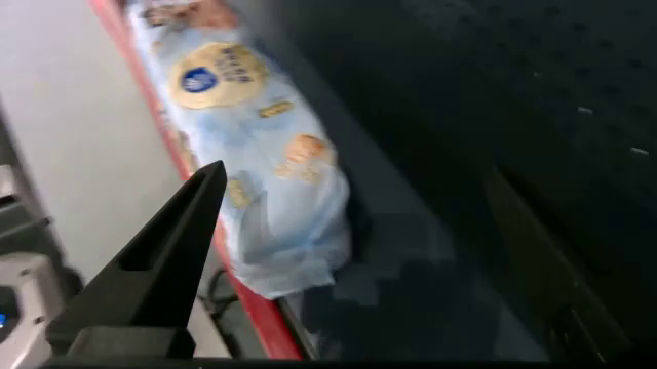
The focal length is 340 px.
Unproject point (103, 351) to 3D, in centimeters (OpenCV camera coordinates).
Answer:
(-3.9, 2.9, 5.8)

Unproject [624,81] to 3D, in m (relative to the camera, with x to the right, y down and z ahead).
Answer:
(0.248, -0.086, 0.277)

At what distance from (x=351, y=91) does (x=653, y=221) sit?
0.27 meters

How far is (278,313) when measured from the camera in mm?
235

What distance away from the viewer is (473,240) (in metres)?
0.26

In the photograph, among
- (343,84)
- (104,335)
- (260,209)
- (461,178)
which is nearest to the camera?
(104,335)

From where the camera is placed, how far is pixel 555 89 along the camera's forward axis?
0.30 m

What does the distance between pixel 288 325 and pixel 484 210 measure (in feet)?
0.57

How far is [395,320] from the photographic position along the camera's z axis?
0.23m

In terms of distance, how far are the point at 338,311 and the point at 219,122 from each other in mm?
150

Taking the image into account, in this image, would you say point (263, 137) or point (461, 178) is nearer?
point (263, 137)

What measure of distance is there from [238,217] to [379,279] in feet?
0.43

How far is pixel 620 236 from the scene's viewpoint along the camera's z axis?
25.3cm

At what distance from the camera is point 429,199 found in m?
0.27

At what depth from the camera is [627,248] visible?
0.25 meters

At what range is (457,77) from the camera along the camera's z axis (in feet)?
1.06

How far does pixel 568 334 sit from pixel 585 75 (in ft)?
1.00

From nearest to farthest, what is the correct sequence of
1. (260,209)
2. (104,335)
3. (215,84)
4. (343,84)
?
(104,335)
(260,209)
(215,84)
(343,84)

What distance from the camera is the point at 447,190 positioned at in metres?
0.28

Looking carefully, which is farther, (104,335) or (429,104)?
(429,104)

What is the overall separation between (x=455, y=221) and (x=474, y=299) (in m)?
0.06

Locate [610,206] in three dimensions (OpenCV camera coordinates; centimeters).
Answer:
(22.3, 1.7, 26.2)

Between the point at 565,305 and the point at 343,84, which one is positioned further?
the point at 343,84
